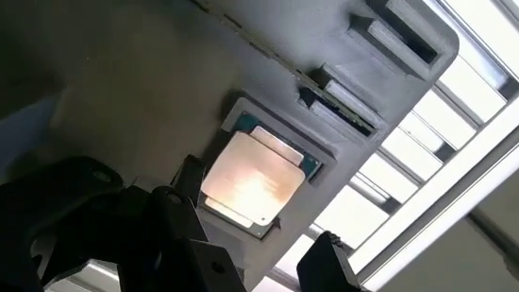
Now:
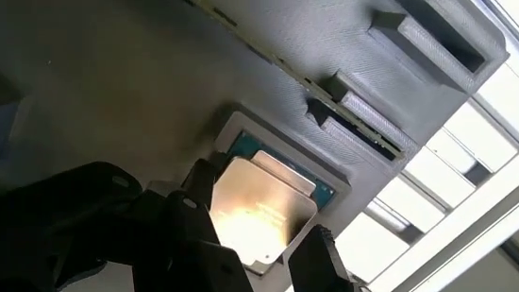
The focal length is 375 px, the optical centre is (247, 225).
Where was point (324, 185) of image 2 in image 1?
[311, 157]
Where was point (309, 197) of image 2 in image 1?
[298, 166]
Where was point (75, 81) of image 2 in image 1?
[108, 74]
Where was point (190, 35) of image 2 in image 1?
[203, 35]
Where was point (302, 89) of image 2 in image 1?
[294, 78]
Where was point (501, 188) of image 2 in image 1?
[465, 164]
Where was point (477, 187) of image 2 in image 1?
[444, 163]
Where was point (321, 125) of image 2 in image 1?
[309, 107]
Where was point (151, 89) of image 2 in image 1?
[170, 80]
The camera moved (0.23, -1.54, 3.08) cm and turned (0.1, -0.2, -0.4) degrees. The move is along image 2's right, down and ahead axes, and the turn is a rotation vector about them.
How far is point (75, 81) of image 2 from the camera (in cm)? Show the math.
Match in image 1: (108, 74)
Lens distortion: small
Without the rotation = (108, 74) rotated by (-0.1, 0.2, 0.4) degrees = (111, 74)
Shift in x = 111 − 75 = 36 px
Pixels from centre = 111 − 247 = -136 px
Depth = (focal length × move right − pixels from centre × move ahead) / shift = (375 × 0.23 − (-136) × 3.08) / 36 = (86.25 − (-418.88)) / 36 = 505.13 / 36 = 14.0 cm
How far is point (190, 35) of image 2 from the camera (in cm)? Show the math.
Match in image 1: (203, 35)
Lens distortion: small
Without the rotation = (203, 35) rotated by (-0.1, 0.2, 0.4) degrees = (206, 36)
Shift in x = 206 − 190 = 16 px
Pixels from centre = 206 − 247 = -41 px
Depth = (focal length × move right − pixels from centre × move ahead) / shift = (375 × 0.23 − (-41) × 3.08) / 16 = (86.25 − (-126.28)) / 16 = 212.53 / 16 = 13.3 cm
